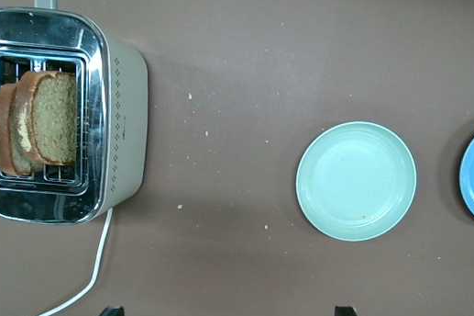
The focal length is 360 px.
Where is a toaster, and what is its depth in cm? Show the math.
Location: (18, 39)
Endpoints: (60, 11), (60, 223)
Size in the image = 223 − 11 = 212 px
Real size ≈ 24.3 cm
Distance from the camera = focal length × real size ÷ size in the image = 360 × 24.3 ÷ 212 = 41.3 cm
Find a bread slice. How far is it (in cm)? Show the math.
Location: (47, 93)
Endpoints: (46, 71), (46, 163)
Size in the image = 163 − 71 = 92 px
Real size ≈ 10.0 cm
Distance from the camera = focal length × real size ÷ size in the image = 360 × 10.0 ÷ 92 = 39.1 cm
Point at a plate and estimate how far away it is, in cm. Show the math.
Location: (355, 184)
Endpoints: (356, 121), (356, 241)
Size in the image = 241 − 121 = 120 px
Real size ≈ 20.1 cm
Distance from the camera = focal length × real size ÷ size in the image = 360 × 20.1 ÷ 120 = 60.3 cm
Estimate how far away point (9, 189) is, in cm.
41.8
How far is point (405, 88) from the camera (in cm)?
58.3
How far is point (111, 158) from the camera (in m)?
0.437
